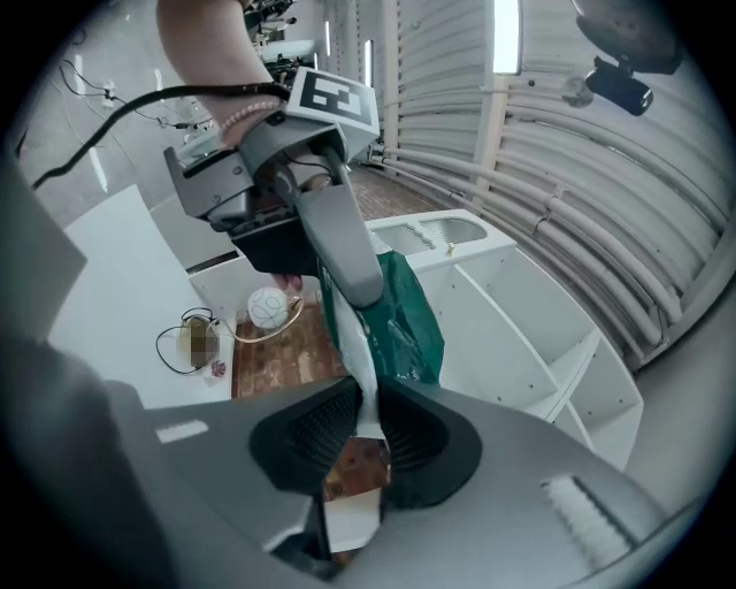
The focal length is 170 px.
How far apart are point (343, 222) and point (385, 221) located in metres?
0.520

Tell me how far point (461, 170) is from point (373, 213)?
33.71 inches

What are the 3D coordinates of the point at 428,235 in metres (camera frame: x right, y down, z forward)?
(0.176, -0.173, 0.502)

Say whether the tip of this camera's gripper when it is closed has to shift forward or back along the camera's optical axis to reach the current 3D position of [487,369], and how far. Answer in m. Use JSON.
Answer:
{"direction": "forward", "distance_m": 0.278}

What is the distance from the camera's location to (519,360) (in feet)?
0.941

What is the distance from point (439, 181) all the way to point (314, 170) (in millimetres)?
1821

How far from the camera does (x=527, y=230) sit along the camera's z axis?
866 millimetres

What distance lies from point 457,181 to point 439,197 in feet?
0.980

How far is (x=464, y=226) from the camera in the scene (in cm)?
60.2

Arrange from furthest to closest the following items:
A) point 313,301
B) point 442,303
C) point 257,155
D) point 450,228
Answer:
1. point 313,301
2. point 450,228
3. point 442,303
4. point 257,155

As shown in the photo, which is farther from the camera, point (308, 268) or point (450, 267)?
point (450, 267)

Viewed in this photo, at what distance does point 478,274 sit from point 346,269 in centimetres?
57.7

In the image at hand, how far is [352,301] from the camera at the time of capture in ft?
0.322

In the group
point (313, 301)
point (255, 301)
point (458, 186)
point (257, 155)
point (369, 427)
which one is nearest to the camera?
point (257, 155)

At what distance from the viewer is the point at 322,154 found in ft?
0.283

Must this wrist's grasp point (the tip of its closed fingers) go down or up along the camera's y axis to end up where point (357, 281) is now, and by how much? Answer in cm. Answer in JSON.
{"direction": "up", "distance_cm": 5.9}

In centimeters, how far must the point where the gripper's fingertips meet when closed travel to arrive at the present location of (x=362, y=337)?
2.4

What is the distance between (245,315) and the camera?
62.5 cm

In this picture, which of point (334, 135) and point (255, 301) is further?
point (255, 301)

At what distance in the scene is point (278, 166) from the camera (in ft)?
0.258

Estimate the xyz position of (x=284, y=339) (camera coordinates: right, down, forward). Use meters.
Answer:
(-0.331, 0.185, 0.612)

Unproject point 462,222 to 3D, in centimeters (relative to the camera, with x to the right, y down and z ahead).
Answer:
(35.5, -26.7, 59.7)

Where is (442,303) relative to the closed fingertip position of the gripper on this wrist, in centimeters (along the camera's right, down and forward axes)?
(23.0, -1.8, 41.2)

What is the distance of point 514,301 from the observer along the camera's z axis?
53.4cm

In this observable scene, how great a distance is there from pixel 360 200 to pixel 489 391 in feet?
5.759

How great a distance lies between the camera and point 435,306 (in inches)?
21.87

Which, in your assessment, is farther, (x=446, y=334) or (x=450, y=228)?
(x=450, y=228)
